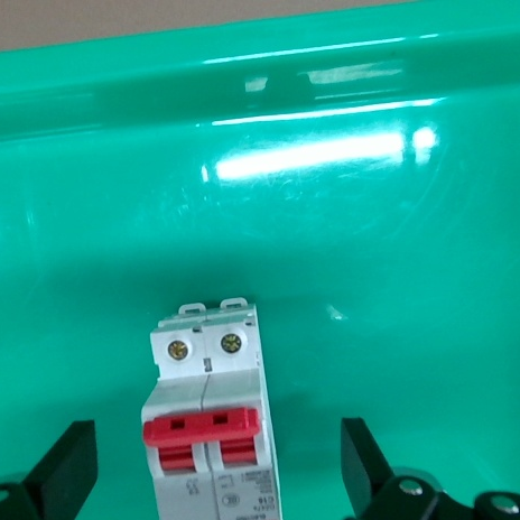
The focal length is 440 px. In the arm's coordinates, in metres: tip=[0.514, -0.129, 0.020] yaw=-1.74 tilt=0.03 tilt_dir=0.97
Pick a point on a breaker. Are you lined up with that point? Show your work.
Breaker: pixel (210, 433)
Going straight down, the gripper lands at: (218, 428)
Offset right in the image ≈ 0.001 m
Offset up in the image ≈ 0.017 m
Image right, in the arm's axes = (cos(yaw), sin(yaw)) = (cos(-1.74), sin(-1.74)) = (-0.168, -0.986)
Image up, in the arm's axes = (-sin(yaw), cos(yaw)) = (0.986, -0.168)
Move = offset right × image right + offset up × image up = 0.001 × (-0.168, -0.986) + 0.017 × (0.986, -0.168) = (0.017, -0.004) m
Target = tip + move = (0.514, -0.129) + (0.017, -0.004) = (0.531, -0.133) m
Distance to move = √(0.017² + (-0.004)²) = 0.017 m
Lined up (within 0.02 m)? 0.017 < 0.02, so yes
